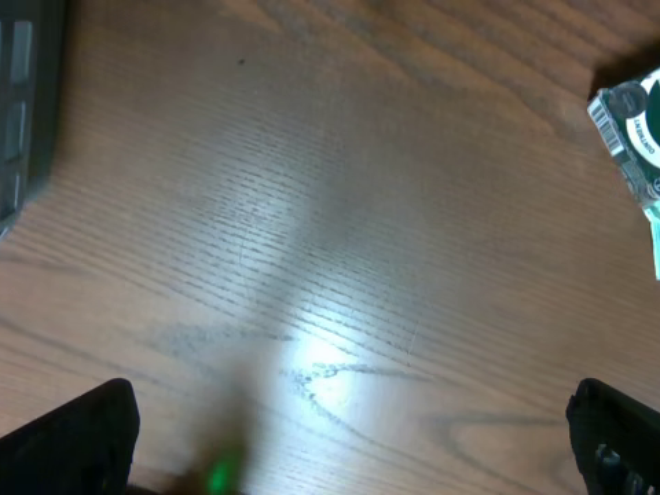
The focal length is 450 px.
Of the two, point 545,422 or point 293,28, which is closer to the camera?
point 293,28

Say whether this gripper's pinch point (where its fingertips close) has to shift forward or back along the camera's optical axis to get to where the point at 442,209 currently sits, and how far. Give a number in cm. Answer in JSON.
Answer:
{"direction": "forward", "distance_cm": 17.7}

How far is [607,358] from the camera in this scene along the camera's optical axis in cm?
30.3

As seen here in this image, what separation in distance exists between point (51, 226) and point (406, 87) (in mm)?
241

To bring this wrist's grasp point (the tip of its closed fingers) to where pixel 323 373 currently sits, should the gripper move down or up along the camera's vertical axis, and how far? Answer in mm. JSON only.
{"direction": "down", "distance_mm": 58}

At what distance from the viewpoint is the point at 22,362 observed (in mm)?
341

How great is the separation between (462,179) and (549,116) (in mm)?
59

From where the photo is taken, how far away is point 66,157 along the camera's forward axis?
278 millimetres

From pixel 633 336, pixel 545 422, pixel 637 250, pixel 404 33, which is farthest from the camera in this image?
pixel 545 422

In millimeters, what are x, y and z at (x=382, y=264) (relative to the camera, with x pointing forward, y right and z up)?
(289, 35, -11)

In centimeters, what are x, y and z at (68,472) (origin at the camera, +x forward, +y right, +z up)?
(7.7, -4.4, -3.8)

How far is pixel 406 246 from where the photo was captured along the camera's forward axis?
28.3 centimetres

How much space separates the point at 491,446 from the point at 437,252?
0.17 m

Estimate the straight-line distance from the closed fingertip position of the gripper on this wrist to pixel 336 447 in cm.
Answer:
28.5

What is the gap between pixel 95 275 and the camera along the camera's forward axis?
0.31 metres

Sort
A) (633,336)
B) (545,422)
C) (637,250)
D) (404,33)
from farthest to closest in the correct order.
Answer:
(545,422)
(633,336)
(637,250)
(404,33)

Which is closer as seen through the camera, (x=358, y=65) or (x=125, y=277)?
(x=358, y=65)

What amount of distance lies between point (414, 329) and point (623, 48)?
20.5cm

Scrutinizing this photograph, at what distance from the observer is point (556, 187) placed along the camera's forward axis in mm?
262

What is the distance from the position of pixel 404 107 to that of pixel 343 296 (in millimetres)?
126

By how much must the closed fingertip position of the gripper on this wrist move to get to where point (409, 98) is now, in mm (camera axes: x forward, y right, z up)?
(155, 42, 118)

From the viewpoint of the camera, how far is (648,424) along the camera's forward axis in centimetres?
7.0

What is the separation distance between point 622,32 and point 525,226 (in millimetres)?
115

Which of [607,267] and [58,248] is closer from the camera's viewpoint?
[607,267]

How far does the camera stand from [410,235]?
28.0 cm

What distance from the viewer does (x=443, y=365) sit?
12.41 inches

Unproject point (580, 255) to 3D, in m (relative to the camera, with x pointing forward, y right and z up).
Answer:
(0.276, 0.160, -0.005)
